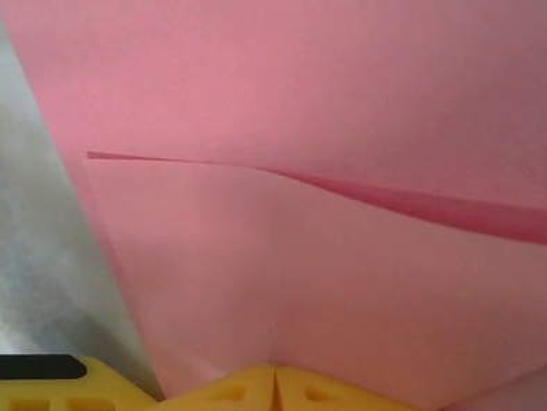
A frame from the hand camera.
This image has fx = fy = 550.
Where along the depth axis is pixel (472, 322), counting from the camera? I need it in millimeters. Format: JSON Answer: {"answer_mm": 64}
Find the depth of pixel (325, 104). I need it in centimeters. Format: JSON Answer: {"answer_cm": 6.4}
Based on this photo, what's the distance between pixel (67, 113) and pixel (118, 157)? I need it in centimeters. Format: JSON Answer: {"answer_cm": 1.4}
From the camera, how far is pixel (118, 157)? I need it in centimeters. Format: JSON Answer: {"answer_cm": 9.6}
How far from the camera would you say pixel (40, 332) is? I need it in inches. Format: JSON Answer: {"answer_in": 6.1}
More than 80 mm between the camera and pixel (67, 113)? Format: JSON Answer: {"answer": true}
